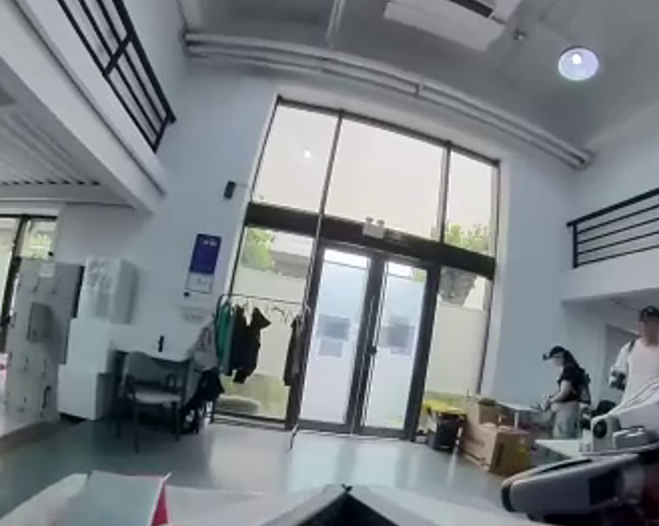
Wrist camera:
### Who is nearer to the camera, the point at (441, 103) or the spot seen at (109, 507)? Return JSON.
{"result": "spot seen at (109, 507)"}

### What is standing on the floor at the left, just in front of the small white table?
A chair.

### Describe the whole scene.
This is a bright indoor room with a high ceiling, pale walls and balconies with black railings on both sides. Tall glass doors and windows fill the middle, with a rack of clothes to their left and cardboard boxes to their right. Two people in dark caps are at the right, near some tables and equipment.

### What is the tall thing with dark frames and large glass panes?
It is a set of glass double doors with big windows around and above them.

